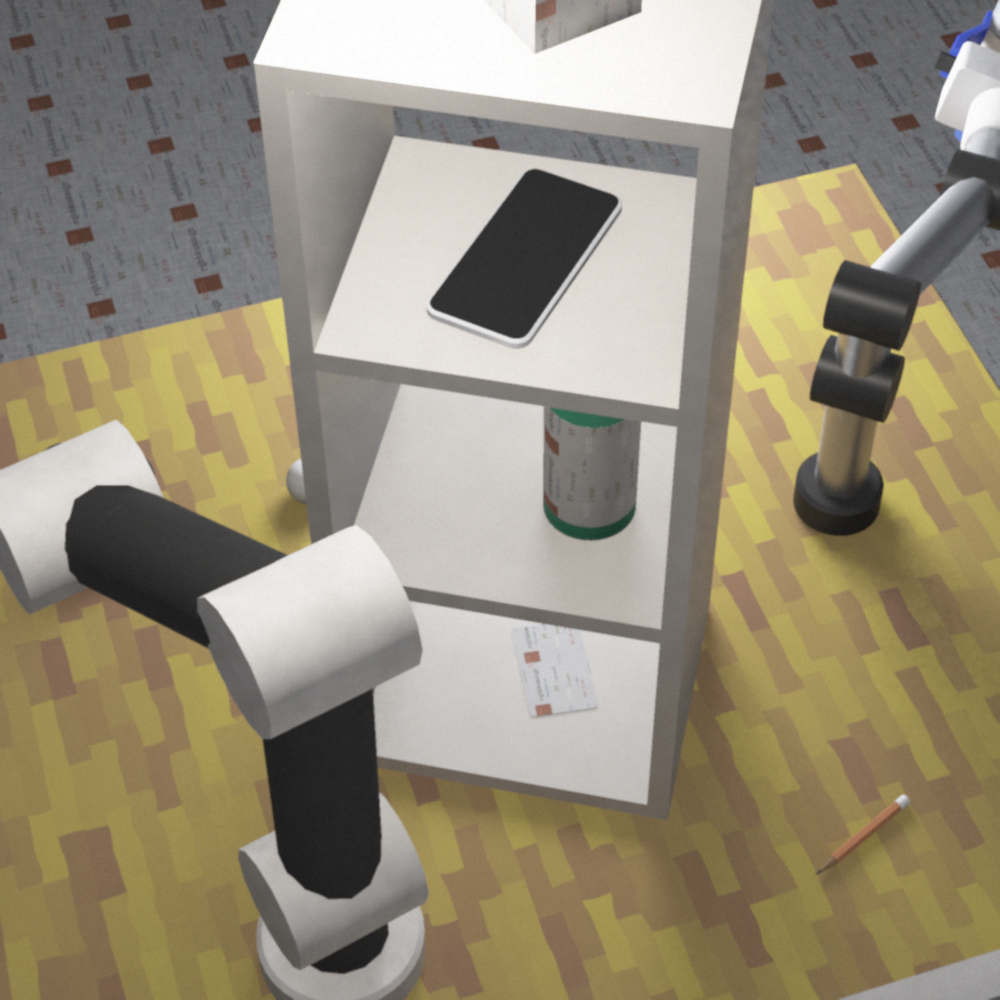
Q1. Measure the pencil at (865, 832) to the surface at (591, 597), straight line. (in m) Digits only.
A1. 0.31

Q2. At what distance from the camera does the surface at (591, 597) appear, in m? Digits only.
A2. 1.53

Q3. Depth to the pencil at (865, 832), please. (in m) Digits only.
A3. 1.67

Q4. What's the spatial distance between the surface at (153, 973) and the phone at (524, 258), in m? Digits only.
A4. 0.60

